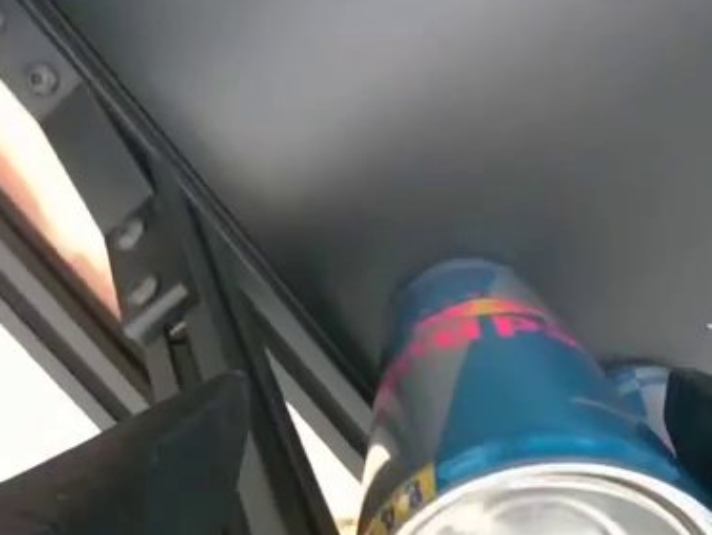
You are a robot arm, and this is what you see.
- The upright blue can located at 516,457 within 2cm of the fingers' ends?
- no
